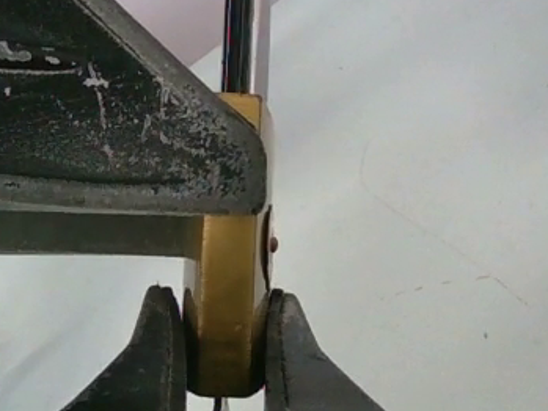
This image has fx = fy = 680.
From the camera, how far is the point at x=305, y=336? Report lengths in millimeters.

Roughly 116mm.

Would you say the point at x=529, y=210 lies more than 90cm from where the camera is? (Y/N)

N.

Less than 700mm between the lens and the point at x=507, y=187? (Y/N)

Y.

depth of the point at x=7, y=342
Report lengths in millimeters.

Roughly 492mm.

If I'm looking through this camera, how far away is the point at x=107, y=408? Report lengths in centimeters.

Roughly 8.2cm.

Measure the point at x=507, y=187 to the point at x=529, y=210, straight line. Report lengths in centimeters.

Roughly 2.2cm.

